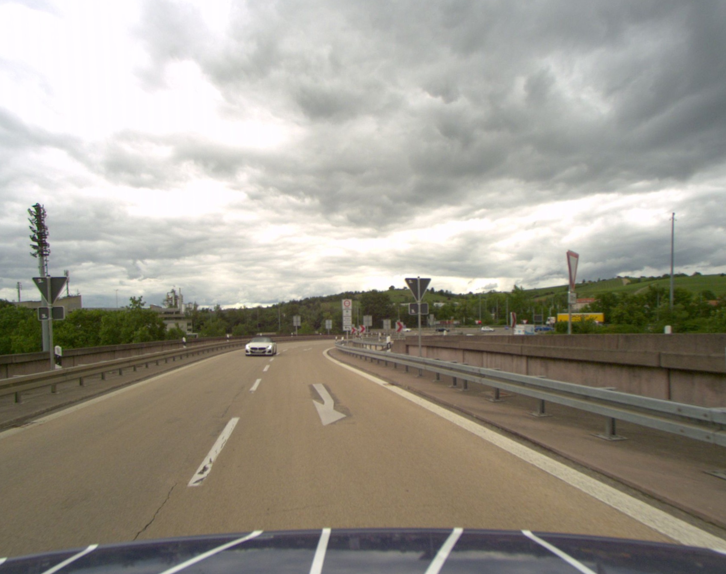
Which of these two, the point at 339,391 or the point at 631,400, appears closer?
the point at 631,400

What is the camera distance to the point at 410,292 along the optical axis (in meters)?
11.9

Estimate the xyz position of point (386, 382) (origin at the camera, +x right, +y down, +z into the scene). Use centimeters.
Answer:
(67, 298, 1188)

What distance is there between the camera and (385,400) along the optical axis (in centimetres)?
891

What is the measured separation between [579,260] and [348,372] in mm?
8726

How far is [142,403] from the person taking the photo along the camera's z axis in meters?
8.71

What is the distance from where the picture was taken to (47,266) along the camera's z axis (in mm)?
34195

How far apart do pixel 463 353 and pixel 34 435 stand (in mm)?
9708

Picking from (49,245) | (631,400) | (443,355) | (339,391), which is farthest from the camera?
(49,245)

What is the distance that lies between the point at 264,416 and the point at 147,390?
5682mm

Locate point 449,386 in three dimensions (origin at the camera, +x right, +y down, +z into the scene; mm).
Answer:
(2215, 2607, 10167)

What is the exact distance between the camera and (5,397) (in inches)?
267

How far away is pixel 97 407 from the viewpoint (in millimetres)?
8287

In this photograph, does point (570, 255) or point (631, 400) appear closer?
point (631, 400)

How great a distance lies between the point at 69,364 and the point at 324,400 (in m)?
8.57

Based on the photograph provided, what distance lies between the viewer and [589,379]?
6538 mm

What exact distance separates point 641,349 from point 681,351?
70 cm

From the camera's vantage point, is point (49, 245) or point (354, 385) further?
point (49, 245)

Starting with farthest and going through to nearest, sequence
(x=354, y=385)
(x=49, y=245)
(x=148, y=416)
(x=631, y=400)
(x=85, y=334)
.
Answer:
(x=85, y=334)
(x=49, y=245)
(x=354, y=385)
(x=148, y=416)
(x=631, y=400)

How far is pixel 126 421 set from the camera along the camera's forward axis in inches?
276

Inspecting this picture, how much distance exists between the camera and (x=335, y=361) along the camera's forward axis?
22147mm

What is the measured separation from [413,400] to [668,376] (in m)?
4.72

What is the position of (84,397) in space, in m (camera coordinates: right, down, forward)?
(-7.28, 2.84, 9.24)
